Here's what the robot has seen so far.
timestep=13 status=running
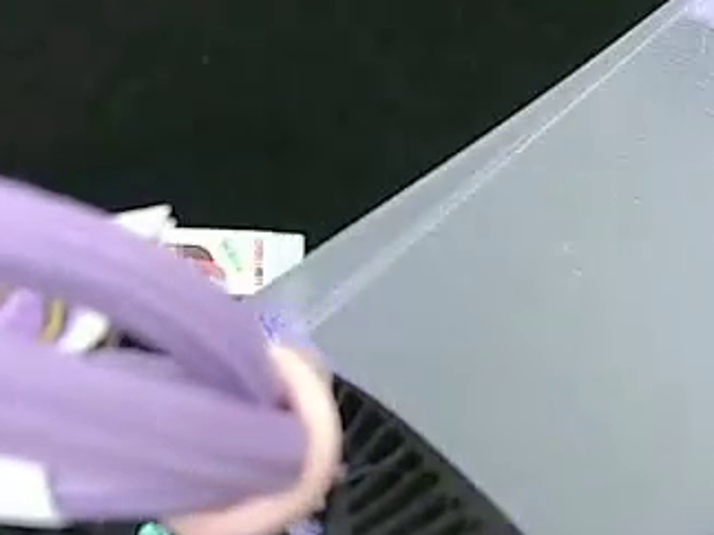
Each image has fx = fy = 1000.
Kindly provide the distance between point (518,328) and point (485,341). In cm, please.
0.7 cm
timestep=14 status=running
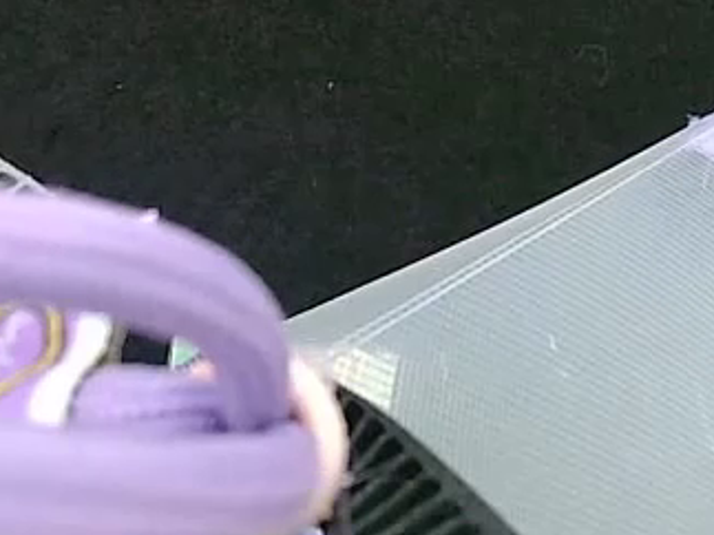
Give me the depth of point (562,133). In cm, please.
30.8 cm
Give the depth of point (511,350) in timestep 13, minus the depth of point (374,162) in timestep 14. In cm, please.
-10.1 cm
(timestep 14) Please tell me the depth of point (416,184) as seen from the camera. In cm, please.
29.4 cm
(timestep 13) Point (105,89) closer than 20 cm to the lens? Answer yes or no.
No
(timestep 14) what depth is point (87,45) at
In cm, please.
28.1 cm
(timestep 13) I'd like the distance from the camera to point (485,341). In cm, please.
19.1 cm
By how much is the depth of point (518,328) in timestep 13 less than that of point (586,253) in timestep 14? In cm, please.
8.4 cm
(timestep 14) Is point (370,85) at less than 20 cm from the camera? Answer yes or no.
No
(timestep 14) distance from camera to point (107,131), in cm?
27.8 cm
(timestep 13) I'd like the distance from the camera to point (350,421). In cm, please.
8.9 cm
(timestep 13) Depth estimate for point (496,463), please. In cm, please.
18.8 cm
